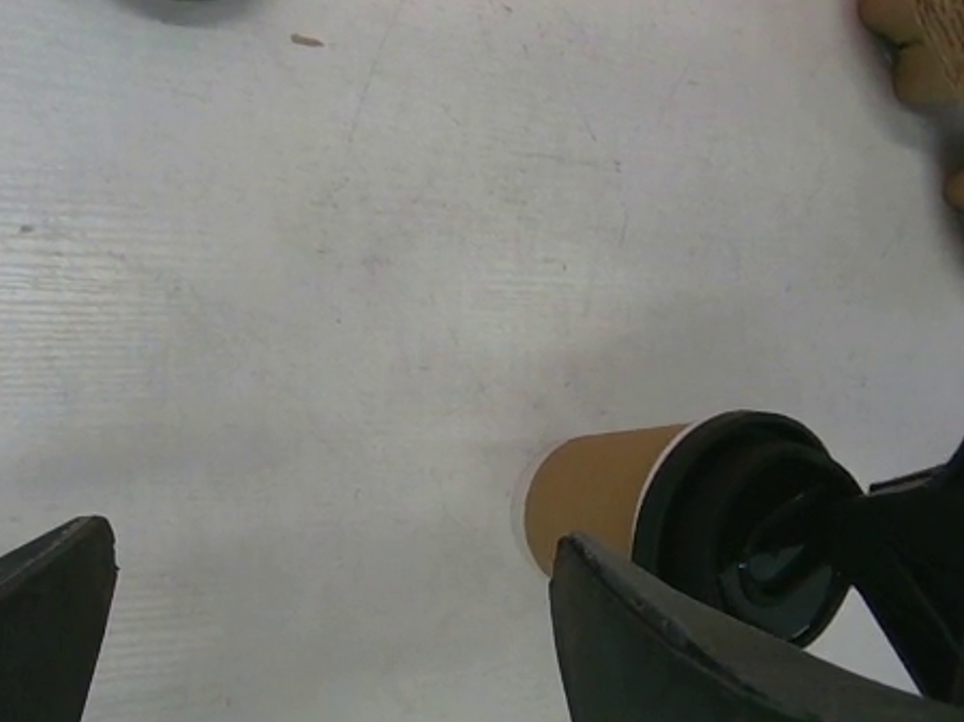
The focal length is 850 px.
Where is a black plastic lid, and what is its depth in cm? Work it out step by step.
Pixel: (740, 500)
Edge pixels: (660, 467), (825, 549)
Size in pixels = sqrt((825 - 660)^2 + (549 - 467)^2) = 184 px
Actual size: about 6.0 cm
Distance = focal length * actual size / size in pixels = 850 * 6.0 / 184 = 27.7 cm
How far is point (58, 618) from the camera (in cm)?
12.2
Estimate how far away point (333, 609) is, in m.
0.326
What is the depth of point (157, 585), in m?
0.299
